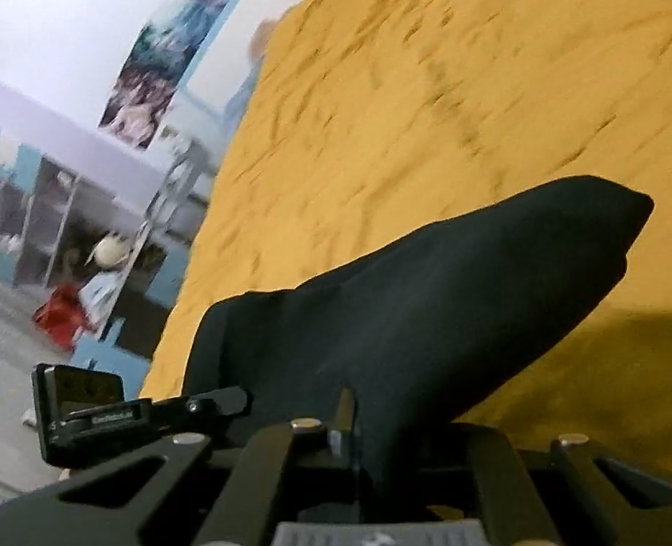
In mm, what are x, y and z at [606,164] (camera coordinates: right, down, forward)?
(199, -82, 359)

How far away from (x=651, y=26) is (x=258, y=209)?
3.464 feet

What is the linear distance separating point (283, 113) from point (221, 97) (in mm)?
790

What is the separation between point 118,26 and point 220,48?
46.9 cm

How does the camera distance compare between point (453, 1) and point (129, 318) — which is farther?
point (129, 318)

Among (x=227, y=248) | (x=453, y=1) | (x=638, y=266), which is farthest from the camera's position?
(x=227, y=248)

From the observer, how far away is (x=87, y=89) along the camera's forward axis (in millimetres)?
2161

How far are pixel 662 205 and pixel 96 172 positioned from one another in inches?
95.41

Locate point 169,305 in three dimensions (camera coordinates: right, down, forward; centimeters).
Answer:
(-82.3, 16.0, 257.8)

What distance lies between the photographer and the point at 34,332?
2937mm

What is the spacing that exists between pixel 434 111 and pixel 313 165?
0.456 meters

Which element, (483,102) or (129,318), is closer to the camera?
(483,102)

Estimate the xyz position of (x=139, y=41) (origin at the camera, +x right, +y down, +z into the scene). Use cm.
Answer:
(-82.8, -95.0, 197.8)

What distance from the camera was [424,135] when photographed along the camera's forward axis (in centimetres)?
69.1

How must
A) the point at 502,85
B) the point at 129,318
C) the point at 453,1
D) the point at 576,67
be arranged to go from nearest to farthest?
the point at 576,67 → the point at 502,85 → the point at 453,1 → the point at 129,318

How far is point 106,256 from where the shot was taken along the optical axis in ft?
7.622

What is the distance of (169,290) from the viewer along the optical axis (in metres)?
2.508

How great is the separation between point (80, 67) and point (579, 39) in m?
2.227

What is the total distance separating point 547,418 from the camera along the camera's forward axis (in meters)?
0.287

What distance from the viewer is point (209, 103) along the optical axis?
6.979 ft

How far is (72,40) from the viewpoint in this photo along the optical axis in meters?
1.978

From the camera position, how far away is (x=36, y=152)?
2.169 metres

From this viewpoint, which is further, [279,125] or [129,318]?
[129,318]
